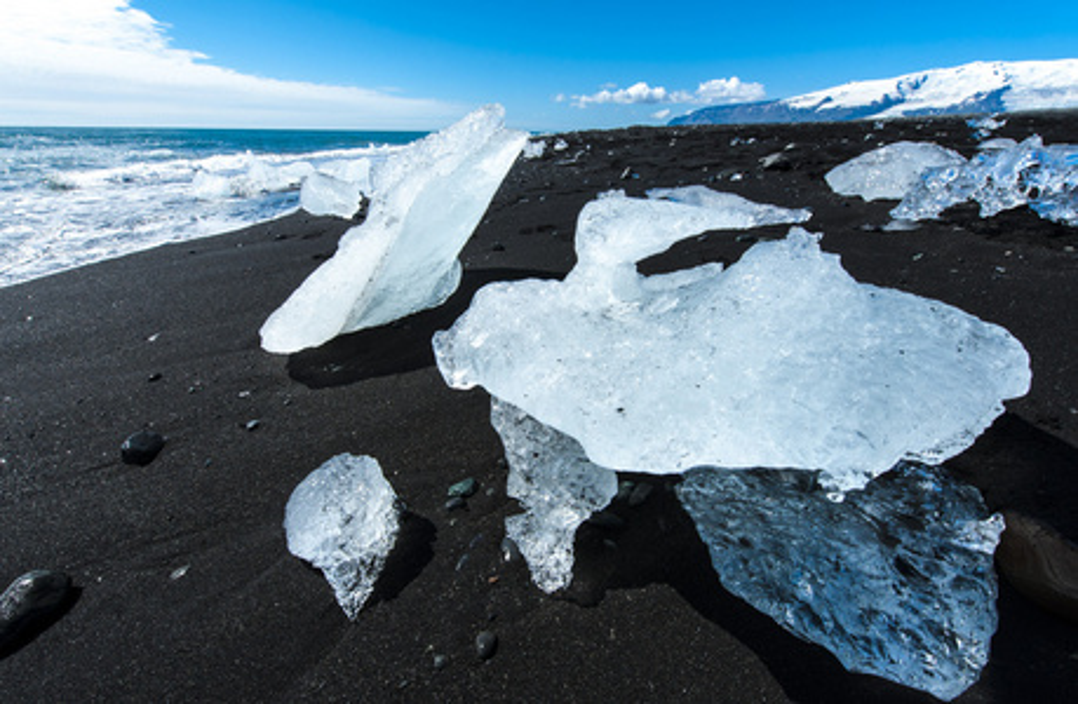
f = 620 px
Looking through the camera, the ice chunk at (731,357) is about 84.1 centimetres away.
